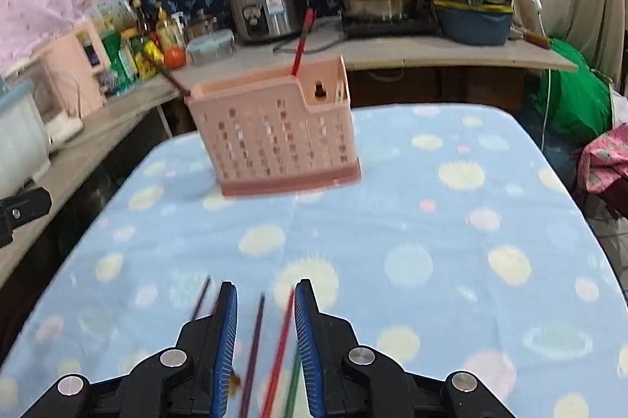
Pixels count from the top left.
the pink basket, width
Roughly 0.177 m.

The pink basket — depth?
Roughly 0.378 m.

